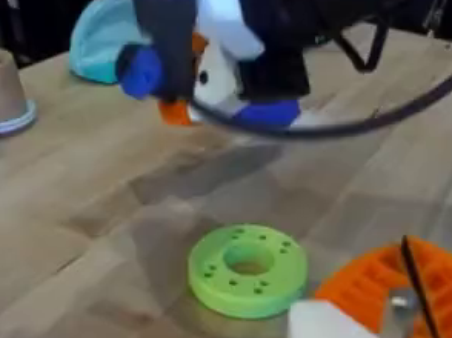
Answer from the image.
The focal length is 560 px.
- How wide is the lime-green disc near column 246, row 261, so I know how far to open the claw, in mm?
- I'd estimate 84 mm.
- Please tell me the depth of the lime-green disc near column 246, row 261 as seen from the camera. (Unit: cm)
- About 43.1 cm.
